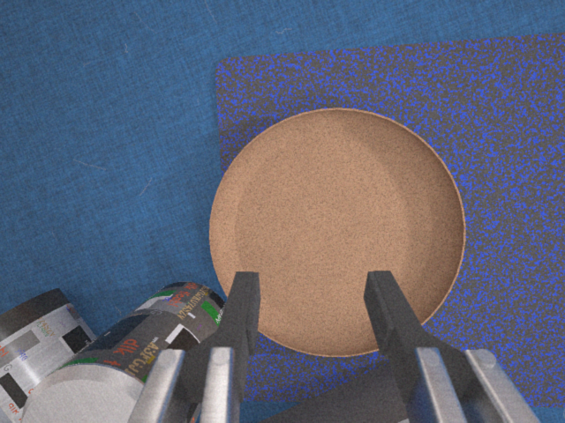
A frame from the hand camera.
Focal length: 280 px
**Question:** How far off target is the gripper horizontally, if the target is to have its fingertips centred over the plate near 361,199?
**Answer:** 0.017 m

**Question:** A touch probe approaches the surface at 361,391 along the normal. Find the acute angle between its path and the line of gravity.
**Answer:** 90°

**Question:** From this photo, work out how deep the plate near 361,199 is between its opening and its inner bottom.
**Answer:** 0.015 m

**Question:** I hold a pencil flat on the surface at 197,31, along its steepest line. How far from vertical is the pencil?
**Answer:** 90°

